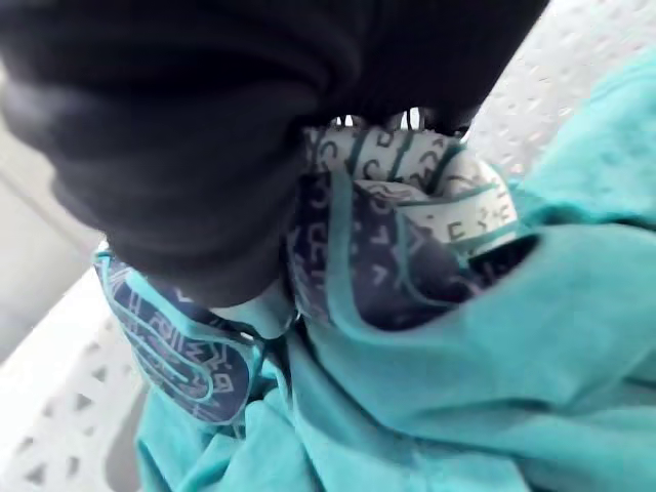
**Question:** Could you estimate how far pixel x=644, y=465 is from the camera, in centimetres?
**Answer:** 6.8cm

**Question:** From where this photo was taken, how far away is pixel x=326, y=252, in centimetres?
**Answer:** 7.5cm

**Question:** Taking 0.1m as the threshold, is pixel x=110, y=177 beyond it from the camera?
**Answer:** no

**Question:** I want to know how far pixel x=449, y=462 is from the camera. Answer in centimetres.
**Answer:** 7.7cm

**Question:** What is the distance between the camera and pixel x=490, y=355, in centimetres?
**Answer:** 7.7cm

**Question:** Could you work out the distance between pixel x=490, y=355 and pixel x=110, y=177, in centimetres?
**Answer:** 8.7cm

